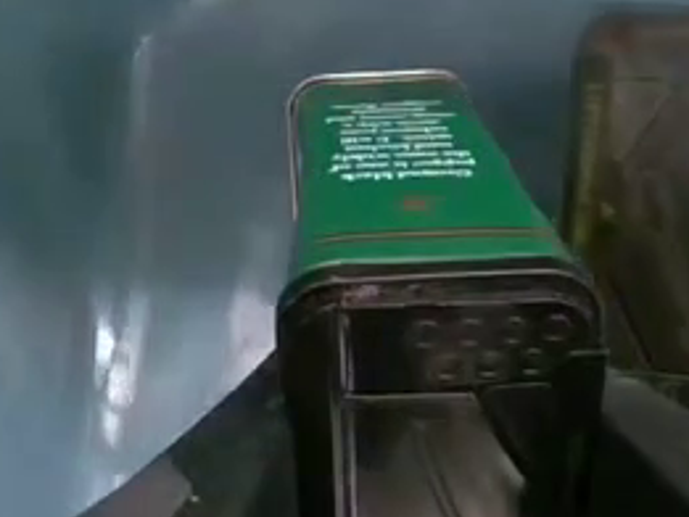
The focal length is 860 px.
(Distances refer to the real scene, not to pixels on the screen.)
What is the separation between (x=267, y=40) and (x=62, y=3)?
5.0 centimetres

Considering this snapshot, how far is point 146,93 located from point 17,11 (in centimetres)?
4.1

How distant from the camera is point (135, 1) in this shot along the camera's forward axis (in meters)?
0.188

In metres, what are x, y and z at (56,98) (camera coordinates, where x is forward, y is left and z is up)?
(0.178, 0.060, 0.033)

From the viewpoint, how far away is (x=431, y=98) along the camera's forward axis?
122mm

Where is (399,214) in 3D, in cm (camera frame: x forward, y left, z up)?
(9.0, -0.6, 0.5)

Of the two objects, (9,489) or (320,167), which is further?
(9,489)

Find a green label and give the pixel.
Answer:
[421, 207]

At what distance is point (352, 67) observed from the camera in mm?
199

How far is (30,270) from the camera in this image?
17.8cm

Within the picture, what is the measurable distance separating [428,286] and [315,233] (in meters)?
0.015

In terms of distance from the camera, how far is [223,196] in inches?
8.13

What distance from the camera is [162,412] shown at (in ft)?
0.685

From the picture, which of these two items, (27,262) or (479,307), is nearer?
(479,307)

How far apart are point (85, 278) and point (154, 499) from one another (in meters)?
0.134

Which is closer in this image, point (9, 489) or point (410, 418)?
point (410, 418)

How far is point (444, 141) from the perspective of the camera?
10.8cm

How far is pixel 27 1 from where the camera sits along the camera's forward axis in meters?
0.164
